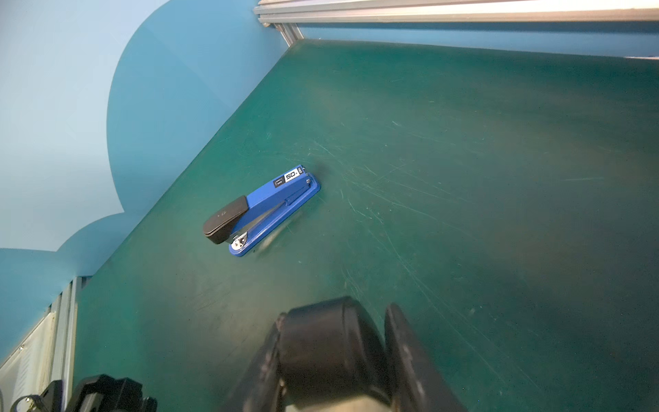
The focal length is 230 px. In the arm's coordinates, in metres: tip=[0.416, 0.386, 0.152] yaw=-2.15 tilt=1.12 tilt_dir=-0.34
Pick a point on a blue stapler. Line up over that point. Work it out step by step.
Blue stapler: pixel (243, 222)
Where the gripper would land: (328, 321)
Offset right in the image ≈ -0.165 m
Offset up in the image ≈ 0.121 m
Image right, in the arm's axes = (cos(yaw), sin(yaw)) = (cos(-2.15), sin(-2.15)) = (-0.547, -0.837)
Image up, in the arm's axes = (-sin(yaw), cos(yaw)) = (0.837, -0.547)
Move = offset right × image right + offset up × image up = -0.165 × (-0.547, -0.837) + 0.121 × (0.837, -0.547) = (0.192, 0.072) m
New position = tip + move = (0.416, 0.386) + (0.192, 0.072) = (0.608, 0.458) m
Length of the move = √(0.192² + 0.072²) = 0.205 m
Already lined up (within 0.02 m)? 0.205 ≥ 0.02, so no
